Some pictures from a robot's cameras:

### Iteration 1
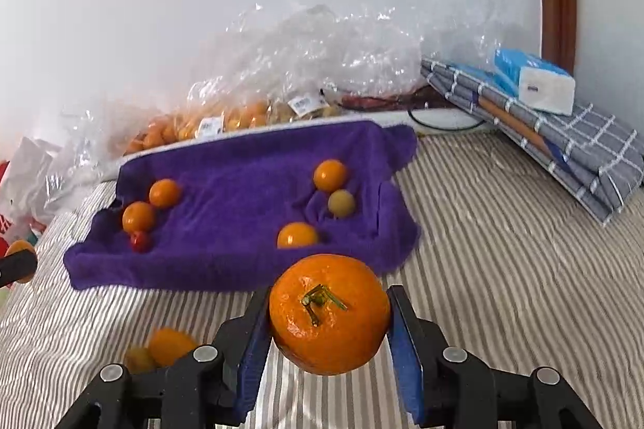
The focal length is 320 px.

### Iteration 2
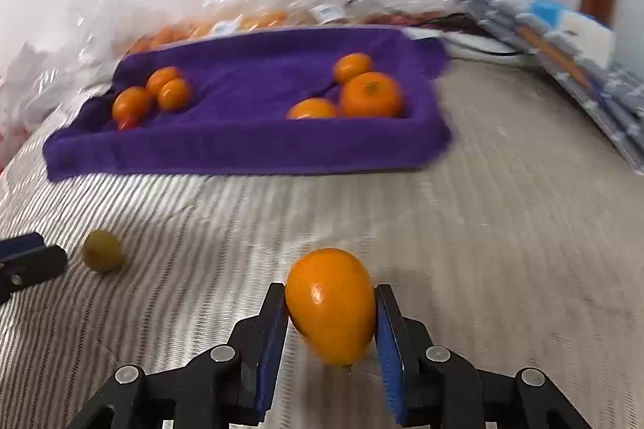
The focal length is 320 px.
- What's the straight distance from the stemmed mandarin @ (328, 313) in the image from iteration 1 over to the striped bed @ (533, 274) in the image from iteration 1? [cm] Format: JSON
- {"estimate_cm": 20.8}
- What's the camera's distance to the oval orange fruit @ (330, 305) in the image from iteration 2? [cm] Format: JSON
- {"estimate_cm": 9.8}
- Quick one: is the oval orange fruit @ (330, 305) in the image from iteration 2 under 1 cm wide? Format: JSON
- {"estimate": false}
